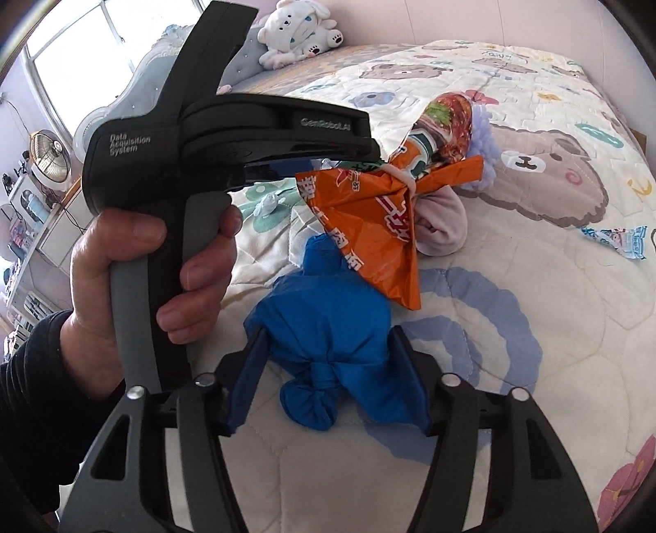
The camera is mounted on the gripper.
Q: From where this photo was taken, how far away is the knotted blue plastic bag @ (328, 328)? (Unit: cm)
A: approximately 10.3 cm
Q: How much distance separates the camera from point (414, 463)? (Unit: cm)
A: approximately 7.8 cm
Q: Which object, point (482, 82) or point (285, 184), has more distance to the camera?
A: point (482, 82)
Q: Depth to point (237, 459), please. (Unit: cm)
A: approximately 9.3 cm
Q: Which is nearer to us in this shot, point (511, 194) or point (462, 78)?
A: point (511, 194)
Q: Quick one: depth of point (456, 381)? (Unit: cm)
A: approximately 7.0 cm
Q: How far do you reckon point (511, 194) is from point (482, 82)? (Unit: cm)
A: approximately 41.3 cm
